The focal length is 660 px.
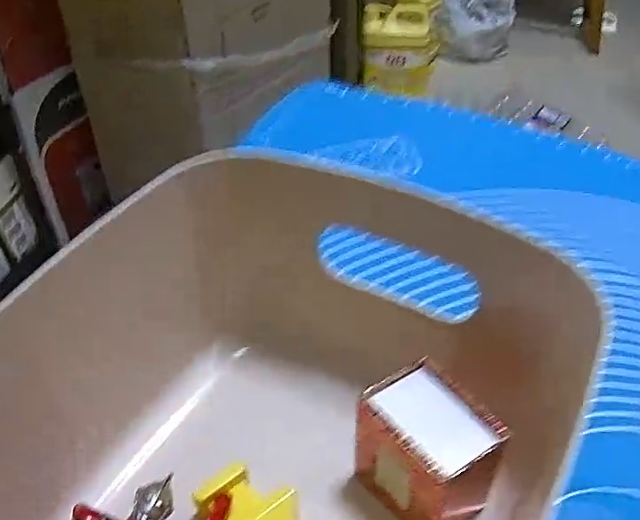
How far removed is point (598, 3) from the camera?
1651 mm

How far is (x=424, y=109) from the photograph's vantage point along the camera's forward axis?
569 millimetres

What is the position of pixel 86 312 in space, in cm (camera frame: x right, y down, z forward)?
(-10.0, 2.0, 27.4)

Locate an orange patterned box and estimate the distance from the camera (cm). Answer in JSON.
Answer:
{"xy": [431, 456], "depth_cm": 24.6}

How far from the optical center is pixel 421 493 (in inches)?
10.09

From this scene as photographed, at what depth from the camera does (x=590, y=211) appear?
45.9 cm

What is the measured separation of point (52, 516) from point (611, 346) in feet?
1.040

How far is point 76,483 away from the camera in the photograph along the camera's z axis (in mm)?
289

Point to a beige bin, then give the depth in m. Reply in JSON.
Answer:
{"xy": [43, 404], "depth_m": 0.263}

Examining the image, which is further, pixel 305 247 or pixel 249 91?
pixel 249 91

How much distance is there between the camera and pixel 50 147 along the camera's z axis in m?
1.047

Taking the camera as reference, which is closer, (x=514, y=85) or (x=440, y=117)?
(x=440, y=117)

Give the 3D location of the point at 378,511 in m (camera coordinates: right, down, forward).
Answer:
(0.027, 0.116, 0.291)

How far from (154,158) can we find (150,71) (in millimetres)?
168

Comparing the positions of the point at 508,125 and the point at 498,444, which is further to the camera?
the point at 508,125

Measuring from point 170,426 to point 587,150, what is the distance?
39.8 cm

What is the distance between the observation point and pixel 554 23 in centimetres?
187.2

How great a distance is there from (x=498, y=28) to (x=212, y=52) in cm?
96.2

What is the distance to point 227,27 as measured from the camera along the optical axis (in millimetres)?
912
